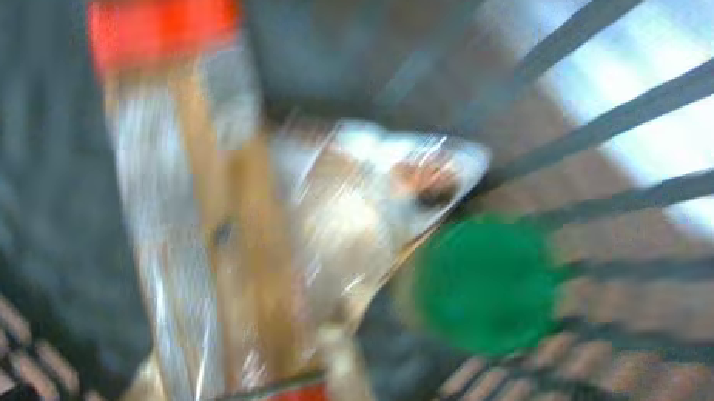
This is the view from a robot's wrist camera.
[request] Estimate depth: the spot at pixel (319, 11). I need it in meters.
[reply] About 0.315 m.
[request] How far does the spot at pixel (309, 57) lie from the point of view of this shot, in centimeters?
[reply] I'd estimate 31.2 cm.
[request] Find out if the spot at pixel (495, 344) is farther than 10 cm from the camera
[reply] Yes
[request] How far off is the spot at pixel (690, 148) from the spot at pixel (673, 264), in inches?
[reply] It comes to 4.3 in.
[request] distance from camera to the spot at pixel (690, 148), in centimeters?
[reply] About 29.0 cm.
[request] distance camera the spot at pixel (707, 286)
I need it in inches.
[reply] Its depth is about 14.5 in.
